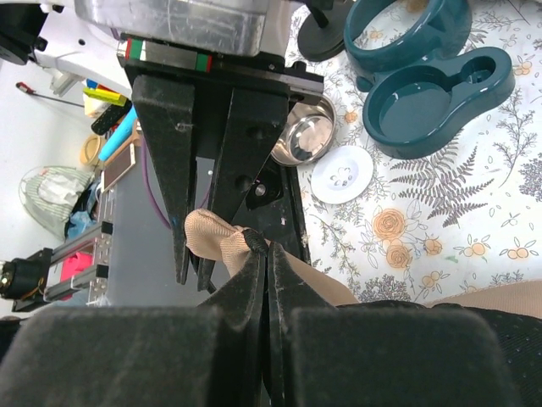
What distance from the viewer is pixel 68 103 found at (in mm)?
2307

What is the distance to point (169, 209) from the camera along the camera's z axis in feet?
0.532

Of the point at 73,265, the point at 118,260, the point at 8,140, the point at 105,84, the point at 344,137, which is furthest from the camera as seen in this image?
the point at 8,140

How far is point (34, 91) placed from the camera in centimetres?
211.0

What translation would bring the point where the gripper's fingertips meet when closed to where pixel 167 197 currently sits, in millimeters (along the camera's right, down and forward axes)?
(-48, -24, 9)

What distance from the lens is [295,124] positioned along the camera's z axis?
530mm

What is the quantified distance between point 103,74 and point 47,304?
81.9 cm

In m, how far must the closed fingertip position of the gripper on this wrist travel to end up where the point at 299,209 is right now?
0.357

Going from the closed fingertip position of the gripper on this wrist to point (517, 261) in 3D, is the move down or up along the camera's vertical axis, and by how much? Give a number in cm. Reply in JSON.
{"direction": "down", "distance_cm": 3.4}

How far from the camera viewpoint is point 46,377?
0.030 metres

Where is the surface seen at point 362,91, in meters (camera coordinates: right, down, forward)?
(0.134, -0.170, 0.485)

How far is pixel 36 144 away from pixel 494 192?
8.074 ft

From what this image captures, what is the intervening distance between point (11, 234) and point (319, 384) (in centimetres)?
236.8

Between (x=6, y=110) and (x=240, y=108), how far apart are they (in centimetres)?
249.4

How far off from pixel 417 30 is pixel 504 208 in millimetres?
222

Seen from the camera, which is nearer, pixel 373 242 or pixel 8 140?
pixel 373 242

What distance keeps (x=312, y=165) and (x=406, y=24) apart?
243 mm

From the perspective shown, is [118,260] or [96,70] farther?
[118,260]

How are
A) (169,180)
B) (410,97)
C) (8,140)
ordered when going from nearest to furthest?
1. (169,180)
2. (410,97)
3. (8,140)

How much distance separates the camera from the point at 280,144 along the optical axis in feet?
1.733

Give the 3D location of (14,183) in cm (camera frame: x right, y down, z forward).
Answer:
(-150.7, -13.9, 193.2)

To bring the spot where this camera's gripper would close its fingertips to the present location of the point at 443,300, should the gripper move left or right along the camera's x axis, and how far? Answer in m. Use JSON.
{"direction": "right", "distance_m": 0.180}

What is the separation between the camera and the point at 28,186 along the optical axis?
6.212 feet

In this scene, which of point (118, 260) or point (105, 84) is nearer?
point (105, 84)

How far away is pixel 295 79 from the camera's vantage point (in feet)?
0.434

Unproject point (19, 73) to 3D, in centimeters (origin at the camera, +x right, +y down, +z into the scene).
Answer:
(-158.2, -83.8, 206.3)

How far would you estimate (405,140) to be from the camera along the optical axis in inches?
15.24
